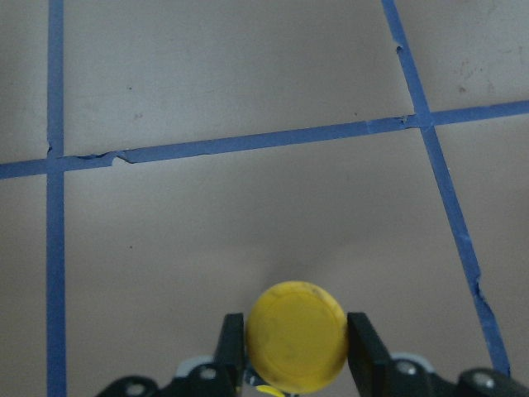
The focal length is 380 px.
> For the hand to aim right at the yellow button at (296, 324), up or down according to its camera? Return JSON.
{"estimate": "up"}
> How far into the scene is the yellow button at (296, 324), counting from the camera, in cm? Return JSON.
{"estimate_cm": 14.1}
